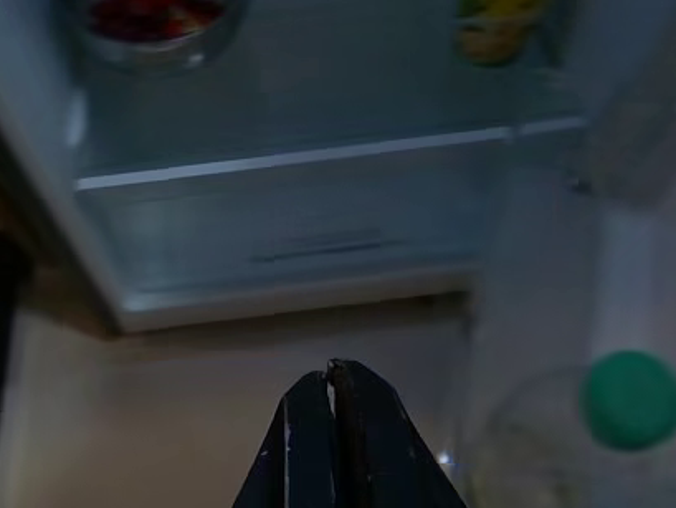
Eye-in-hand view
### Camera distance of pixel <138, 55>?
20.6 in

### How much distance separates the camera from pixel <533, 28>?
22.4 in

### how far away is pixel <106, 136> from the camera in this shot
21.7 in

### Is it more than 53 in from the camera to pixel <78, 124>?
no

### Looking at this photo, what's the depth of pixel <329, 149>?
22.4 in

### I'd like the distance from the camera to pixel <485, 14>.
21.4 in

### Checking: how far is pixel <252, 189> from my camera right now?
22.2 in

